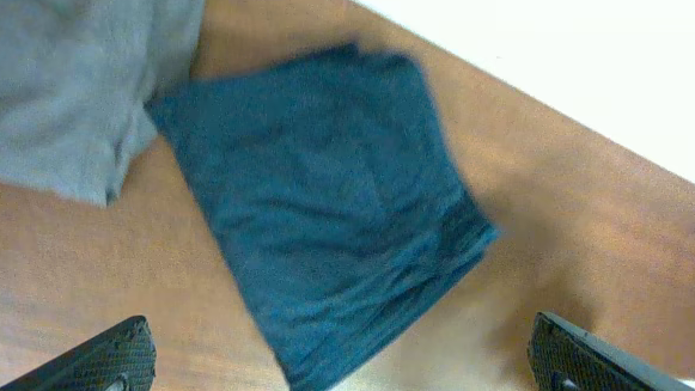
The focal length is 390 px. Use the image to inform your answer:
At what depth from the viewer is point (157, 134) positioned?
0.363 m

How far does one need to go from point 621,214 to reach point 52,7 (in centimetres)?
70.2

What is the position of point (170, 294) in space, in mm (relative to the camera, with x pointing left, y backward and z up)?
(167, -363, -94)

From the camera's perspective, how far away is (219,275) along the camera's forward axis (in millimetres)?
378

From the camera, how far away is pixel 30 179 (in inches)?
12.50

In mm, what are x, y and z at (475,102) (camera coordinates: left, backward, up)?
(-160, -486, 116)

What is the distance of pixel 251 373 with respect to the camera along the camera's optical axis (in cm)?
38.0

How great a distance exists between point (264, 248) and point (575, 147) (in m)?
0.437

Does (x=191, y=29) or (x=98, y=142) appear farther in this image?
(x=191, y=29)

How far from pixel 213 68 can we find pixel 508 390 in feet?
1.646

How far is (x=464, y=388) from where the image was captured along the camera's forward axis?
45.3 cm

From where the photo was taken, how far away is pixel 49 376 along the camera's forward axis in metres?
0.064

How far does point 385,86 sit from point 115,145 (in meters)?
0.280

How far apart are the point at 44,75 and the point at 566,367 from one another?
1.325 feet

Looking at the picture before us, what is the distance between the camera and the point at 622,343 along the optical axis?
1.756 feet

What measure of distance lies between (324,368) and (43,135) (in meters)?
0.333

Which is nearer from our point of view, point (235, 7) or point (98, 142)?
point (98, 142)

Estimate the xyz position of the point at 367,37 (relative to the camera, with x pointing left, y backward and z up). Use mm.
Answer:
(-23, -446, 181)

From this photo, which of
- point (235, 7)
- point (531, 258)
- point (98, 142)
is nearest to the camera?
point (98, 142)

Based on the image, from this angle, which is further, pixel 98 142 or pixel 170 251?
pixel 170 251

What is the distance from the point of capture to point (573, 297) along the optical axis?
0.513 meters

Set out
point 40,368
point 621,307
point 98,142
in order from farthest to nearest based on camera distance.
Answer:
point 621,307, point 98,142, point 40,368

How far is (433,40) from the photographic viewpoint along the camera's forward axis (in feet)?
1.391
